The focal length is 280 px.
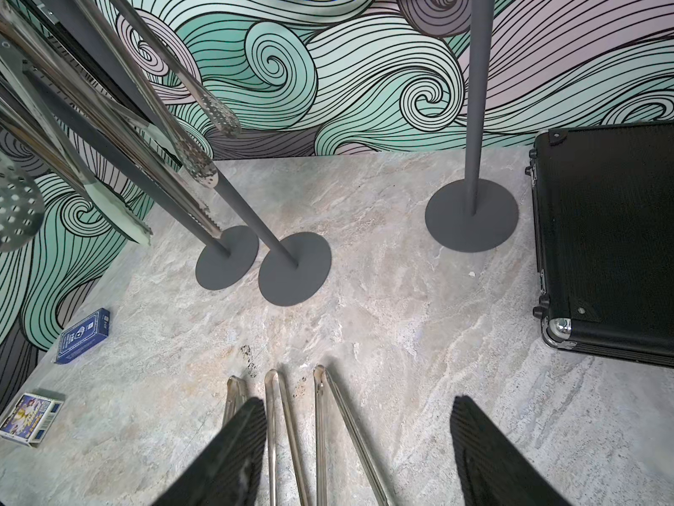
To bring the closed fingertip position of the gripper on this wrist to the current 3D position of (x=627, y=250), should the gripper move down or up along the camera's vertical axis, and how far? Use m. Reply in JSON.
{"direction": "up", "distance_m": 0.053}

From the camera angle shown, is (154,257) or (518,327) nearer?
(518,327)

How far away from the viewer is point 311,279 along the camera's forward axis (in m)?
0.489

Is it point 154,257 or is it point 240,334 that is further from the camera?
point 154,257

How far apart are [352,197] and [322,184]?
84 millimetres

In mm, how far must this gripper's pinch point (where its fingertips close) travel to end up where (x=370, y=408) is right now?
299

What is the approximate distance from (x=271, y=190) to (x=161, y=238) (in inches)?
10.87

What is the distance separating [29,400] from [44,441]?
9.1 cm

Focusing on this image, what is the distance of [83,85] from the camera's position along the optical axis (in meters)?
0.254

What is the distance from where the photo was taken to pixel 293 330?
0.451 m

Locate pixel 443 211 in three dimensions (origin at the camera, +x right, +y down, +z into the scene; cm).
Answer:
(18.3, -6.6, 47.6)

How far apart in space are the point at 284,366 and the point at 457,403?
37.2cm

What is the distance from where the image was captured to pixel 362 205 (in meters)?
0.542

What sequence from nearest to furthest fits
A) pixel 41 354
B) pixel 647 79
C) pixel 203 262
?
pixel 647 79 → pixel 203 262 → pixel 41 354

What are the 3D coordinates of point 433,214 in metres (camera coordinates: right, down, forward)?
(0.167, -0.062, 0.479)

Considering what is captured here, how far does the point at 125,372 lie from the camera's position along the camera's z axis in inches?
20.12

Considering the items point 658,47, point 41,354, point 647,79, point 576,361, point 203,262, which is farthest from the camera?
point 41,354

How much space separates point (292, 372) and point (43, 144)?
0.390 m

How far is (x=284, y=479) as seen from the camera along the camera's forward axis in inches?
13.80

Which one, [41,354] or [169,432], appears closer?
[169,432]

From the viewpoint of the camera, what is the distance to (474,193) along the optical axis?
1.378 ft

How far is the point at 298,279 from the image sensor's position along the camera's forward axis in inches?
19.62

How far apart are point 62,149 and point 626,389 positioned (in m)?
0.658

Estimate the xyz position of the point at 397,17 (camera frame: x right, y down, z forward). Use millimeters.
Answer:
(95, -340, 430)

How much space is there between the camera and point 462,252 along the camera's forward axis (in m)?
0.430

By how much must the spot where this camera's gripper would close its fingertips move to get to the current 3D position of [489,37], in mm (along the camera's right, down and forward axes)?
(136, -237, 159)

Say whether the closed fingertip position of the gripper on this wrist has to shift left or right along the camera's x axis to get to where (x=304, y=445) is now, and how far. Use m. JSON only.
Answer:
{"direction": "left", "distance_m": 0.045}
